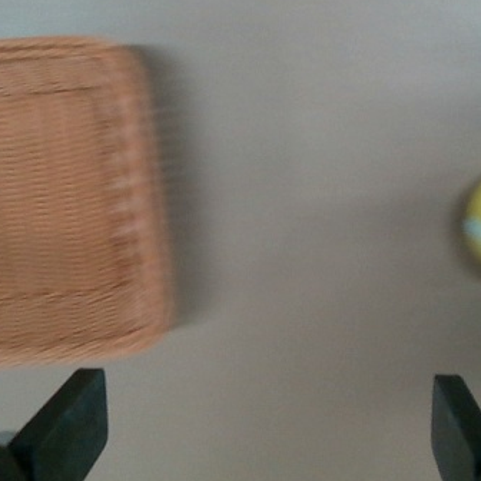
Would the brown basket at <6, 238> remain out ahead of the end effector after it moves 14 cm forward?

Yep

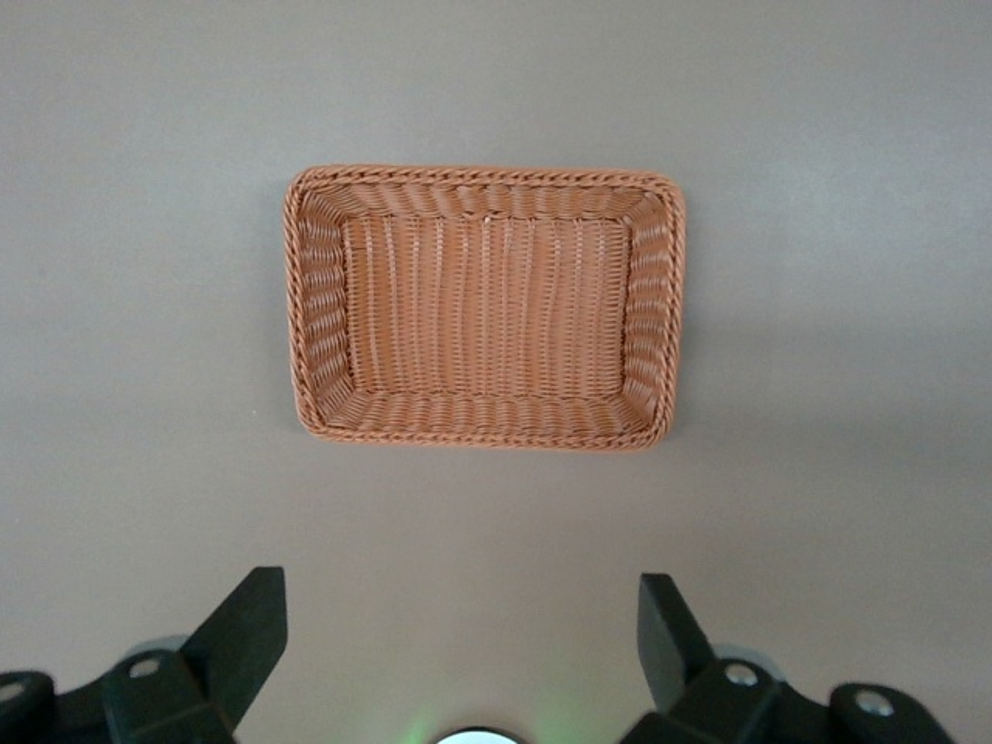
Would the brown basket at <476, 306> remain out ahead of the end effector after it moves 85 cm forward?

Nope

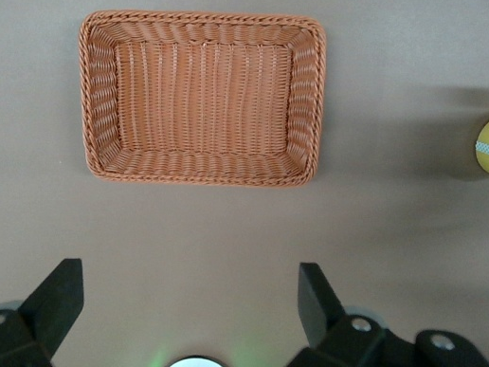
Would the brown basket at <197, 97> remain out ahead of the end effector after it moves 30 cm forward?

Yep

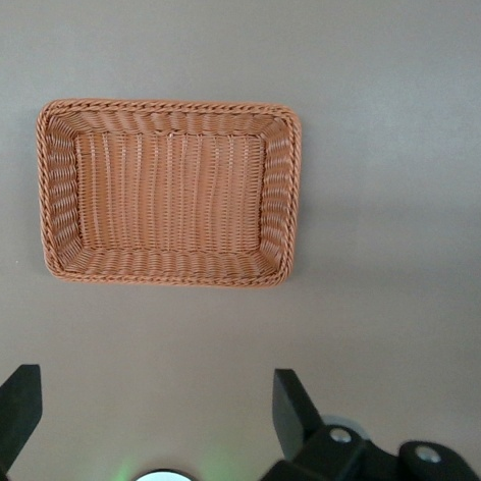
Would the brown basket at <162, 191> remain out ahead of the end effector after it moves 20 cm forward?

Yep

